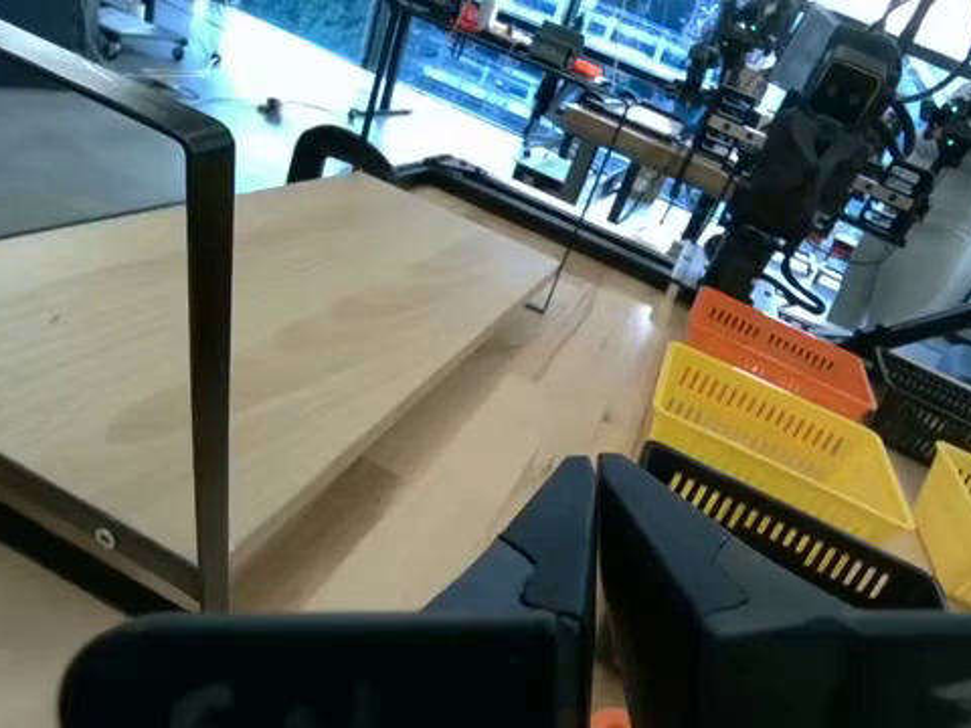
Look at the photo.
> Am I, at my fingertips, closer than 94 centimeters to the yellow basket at column 834, row 468? (yes/no)
yes
